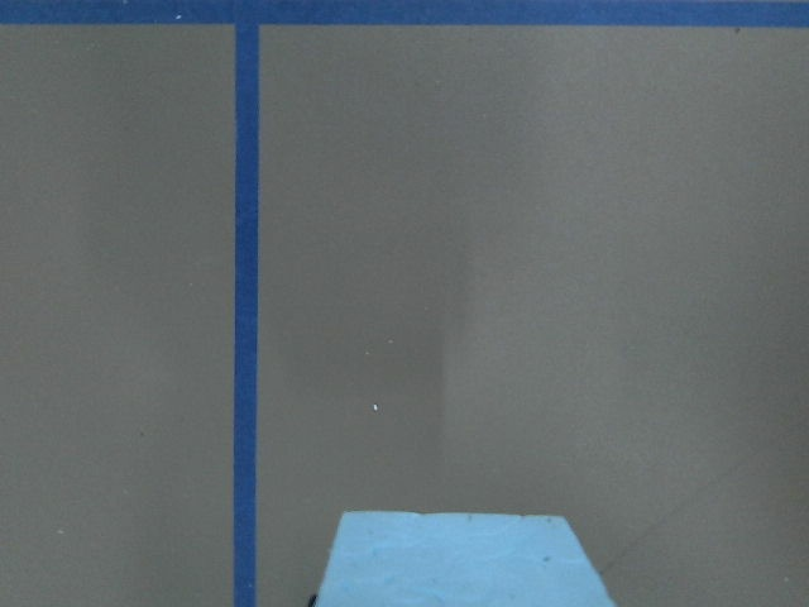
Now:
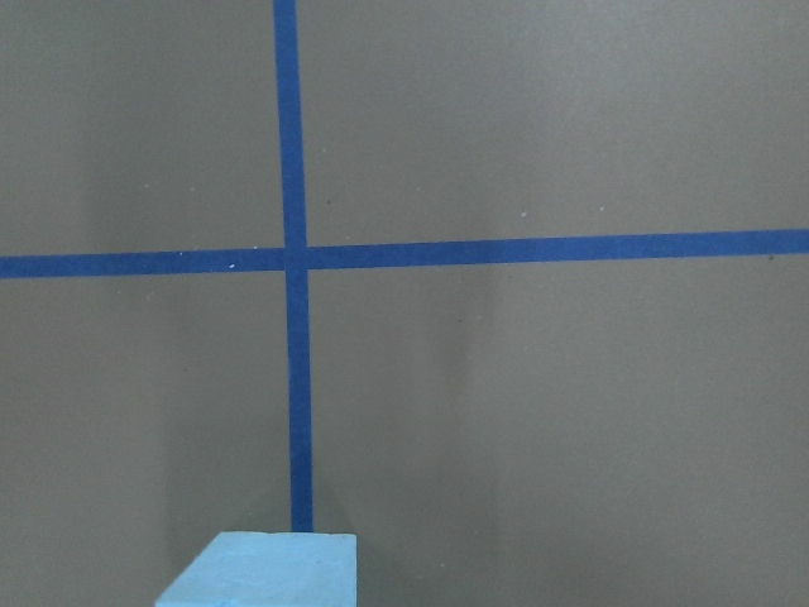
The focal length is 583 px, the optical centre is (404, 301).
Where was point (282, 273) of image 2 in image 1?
[232, 29]
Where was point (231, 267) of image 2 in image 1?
[178, 18]
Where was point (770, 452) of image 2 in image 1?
[722, 233]
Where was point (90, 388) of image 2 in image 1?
[23, 146]
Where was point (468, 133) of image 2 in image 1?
out of view
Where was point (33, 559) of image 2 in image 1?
out of view
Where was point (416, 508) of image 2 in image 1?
[362, 283]
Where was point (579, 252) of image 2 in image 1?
[543, 16]
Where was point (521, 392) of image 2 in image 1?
[475, 163]
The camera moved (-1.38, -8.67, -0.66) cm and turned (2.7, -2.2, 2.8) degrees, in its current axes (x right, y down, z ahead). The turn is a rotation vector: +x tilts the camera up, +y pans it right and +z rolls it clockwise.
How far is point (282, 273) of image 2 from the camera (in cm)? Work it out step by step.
In image 1: (232, 29)
Lens distortion: small
Corrected for the turn = (232, 29) rotated by (-2.7, 2.2, -2.8) degrees = (247, 72)
Disparity in y = 72 - 273 = -201 px
Pixels from centre = 72 - 301 = -229 px
Depth = (focal length * move down - pixels from centre * move ahead) / disparity = (583 * (-8.67) - (-229) * (-0.66)) / (-201) = (-5054.61 - 151.14) / (-201) = -5205.75 / (-201) = 25.9 cm
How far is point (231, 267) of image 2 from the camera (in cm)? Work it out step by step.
In image 1: (178, 18)
Lens distortion: small
Corrected for the turn = (178, 18) rotated by (-2.7, 2.2, -2.8) degrees = (195, 65)
Disparity in y = 65 - 267 = -202 px
Pixels from centre = 65 - 301 = -236 px
Depth = (focal length * move down - pixels from centre * move ahead) / disparity = (583 * (-8.67) - (-236) * (-0.66)) / (-202) = (-5054.61 - 155.76) / (-202) = -5210.37 / (-202) = 25.8 cm
